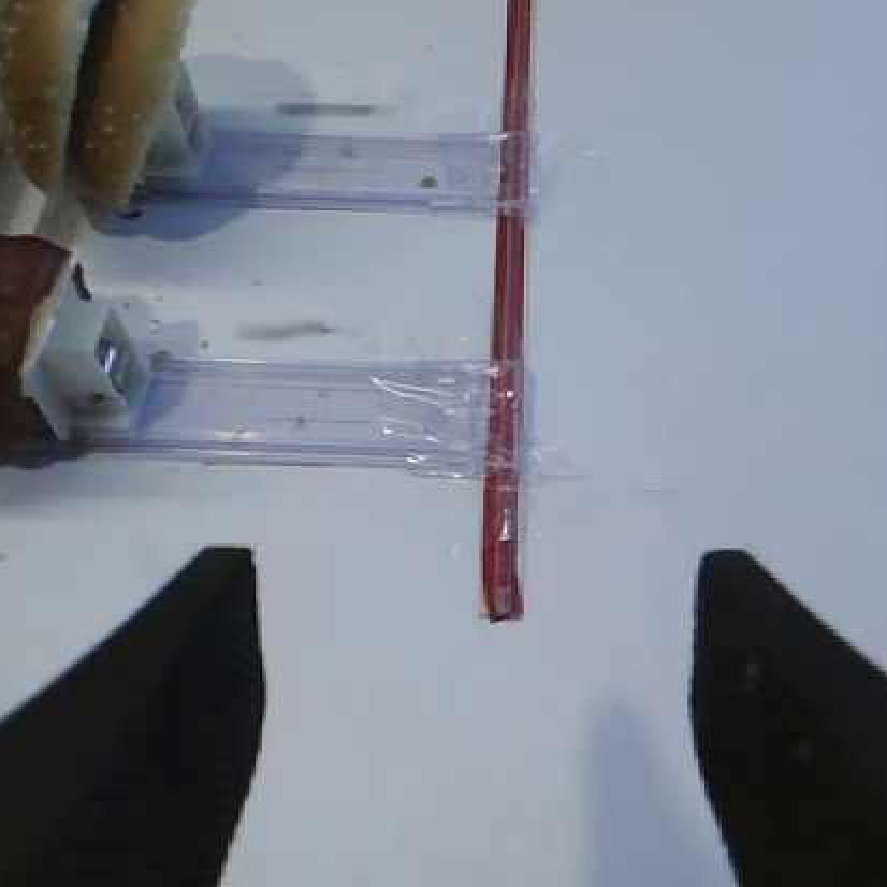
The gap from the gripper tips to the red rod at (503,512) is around 0.201 meters.
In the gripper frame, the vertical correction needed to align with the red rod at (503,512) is 0.092 meters down.
